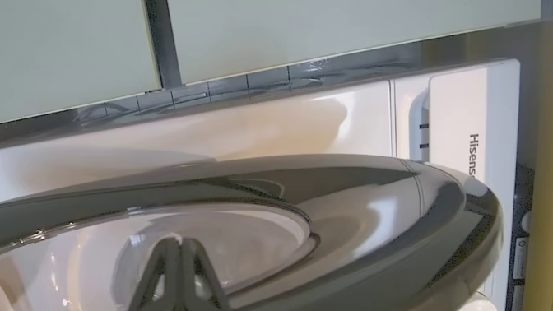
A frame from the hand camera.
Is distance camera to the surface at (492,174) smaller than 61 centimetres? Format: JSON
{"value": true}
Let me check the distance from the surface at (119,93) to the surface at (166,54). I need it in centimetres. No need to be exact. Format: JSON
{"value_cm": 8}
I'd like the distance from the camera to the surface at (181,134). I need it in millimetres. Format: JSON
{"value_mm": 494}
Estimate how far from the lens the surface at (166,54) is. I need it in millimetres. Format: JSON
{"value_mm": 472}
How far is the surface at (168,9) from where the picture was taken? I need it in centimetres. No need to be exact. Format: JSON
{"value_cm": 46}
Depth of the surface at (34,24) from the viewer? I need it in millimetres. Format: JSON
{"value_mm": 463}
